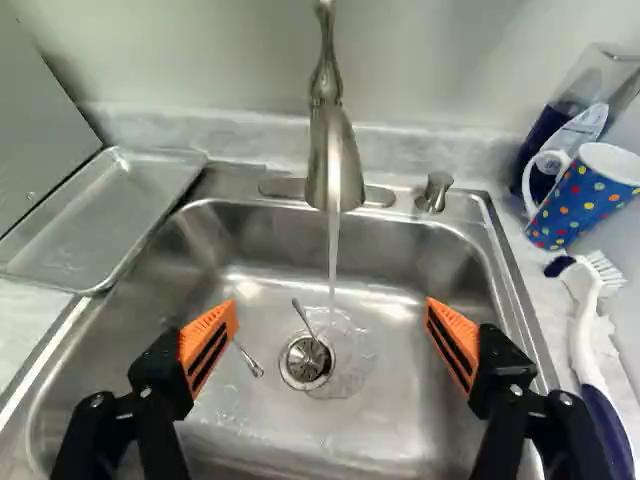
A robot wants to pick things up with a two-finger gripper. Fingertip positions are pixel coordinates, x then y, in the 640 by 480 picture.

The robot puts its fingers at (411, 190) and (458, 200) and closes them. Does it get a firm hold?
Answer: Yes

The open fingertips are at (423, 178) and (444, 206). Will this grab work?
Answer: Yes

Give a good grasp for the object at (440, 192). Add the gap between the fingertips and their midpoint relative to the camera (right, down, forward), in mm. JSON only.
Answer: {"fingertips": [[412, 188], [457, 193]], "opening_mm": 77, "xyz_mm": [186, -104, 419]}

